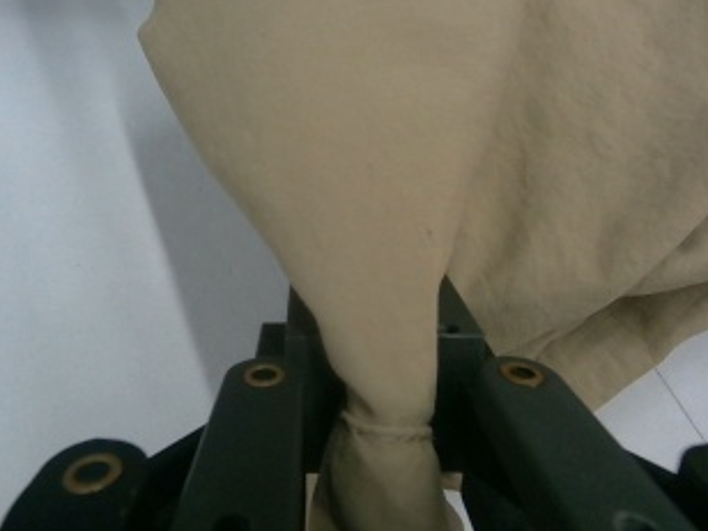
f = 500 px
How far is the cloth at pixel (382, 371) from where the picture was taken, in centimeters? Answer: Its depth is about 7.6 centimeters.
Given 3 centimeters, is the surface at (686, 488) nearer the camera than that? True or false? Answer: False.
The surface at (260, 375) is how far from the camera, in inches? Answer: Depth: 2.9 inches.
